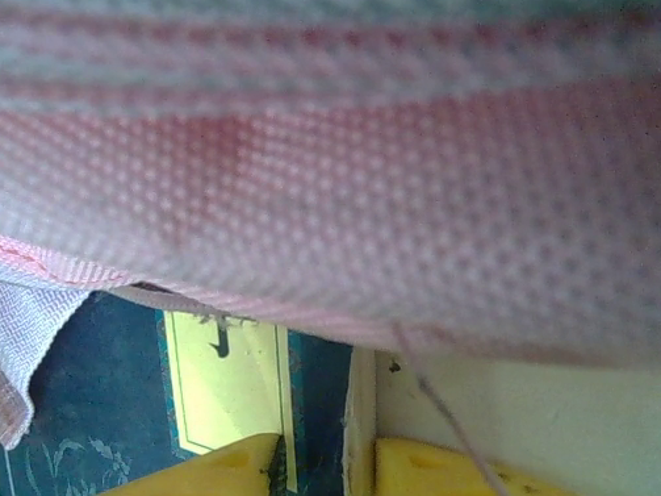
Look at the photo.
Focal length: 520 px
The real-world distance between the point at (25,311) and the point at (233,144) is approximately 86 millimetres.
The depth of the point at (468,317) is 61 millimetres.
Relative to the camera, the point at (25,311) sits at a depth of 120 millimetres.
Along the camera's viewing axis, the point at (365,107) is 61 millimetres out.
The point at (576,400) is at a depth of 69 millimetres.
